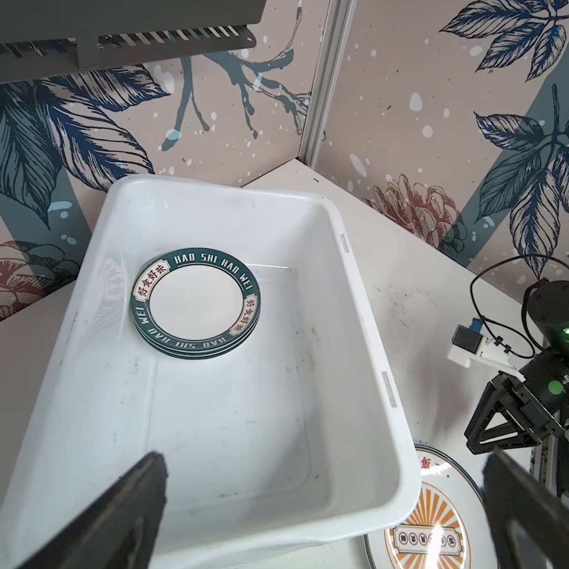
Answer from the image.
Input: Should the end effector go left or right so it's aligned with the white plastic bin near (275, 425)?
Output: left
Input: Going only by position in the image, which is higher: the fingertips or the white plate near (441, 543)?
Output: the fingertips
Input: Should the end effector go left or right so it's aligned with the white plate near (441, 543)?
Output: right
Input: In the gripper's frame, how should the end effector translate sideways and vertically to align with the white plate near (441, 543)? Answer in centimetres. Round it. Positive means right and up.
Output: (15, -37)
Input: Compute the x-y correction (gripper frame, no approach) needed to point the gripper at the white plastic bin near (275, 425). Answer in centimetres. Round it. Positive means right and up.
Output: (-6, -27)
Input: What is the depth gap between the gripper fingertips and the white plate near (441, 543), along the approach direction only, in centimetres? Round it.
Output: 16
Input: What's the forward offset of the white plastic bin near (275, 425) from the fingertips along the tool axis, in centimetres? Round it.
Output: 25
